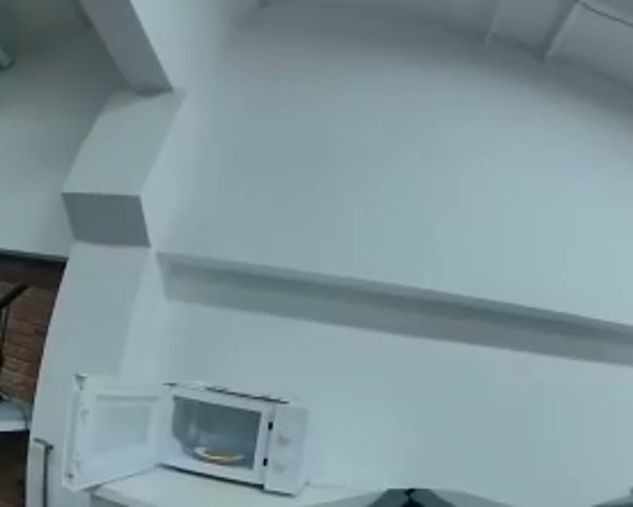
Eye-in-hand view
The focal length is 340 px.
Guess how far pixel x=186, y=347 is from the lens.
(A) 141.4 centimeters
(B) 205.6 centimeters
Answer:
(A) 141.4 centimeters
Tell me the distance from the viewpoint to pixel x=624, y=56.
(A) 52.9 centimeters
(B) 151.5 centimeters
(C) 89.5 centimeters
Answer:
(B) 151.5 centimeters
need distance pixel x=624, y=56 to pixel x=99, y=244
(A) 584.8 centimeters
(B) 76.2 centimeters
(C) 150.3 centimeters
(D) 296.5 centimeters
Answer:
(D) 296.5 centimeters
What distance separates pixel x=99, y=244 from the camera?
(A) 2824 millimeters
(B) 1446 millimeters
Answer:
(B) 1446 millimeters
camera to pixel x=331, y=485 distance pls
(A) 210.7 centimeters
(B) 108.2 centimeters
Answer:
(B) 108.2 centimeters
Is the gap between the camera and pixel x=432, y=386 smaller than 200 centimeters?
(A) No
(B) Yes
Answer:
(B) Yes
